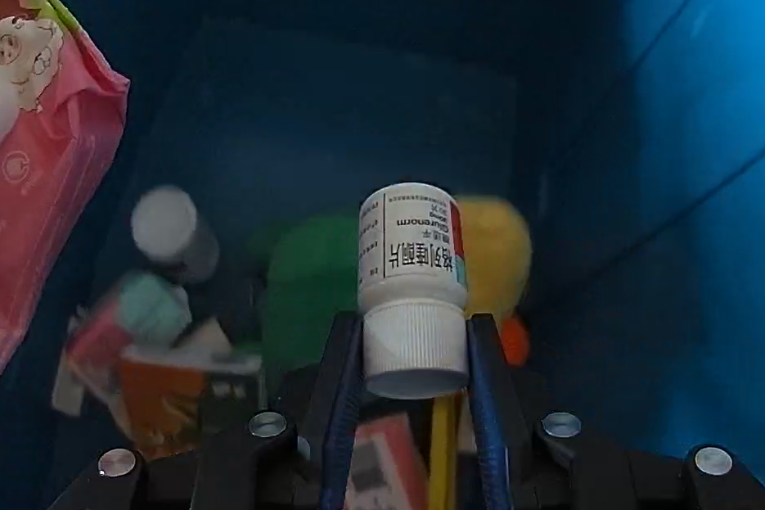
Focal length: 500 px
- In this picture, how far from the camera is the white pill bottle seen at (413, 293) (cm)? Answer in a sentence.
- From the viewpoint of this photo, the white pill bottle seen at (413, 293) is 11.5 cm away.
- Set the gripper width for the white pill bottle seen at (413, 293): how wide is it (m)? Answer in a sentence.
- The span of the white pill bottle seen at (413, 293) from edge to edge is 0.027 m.
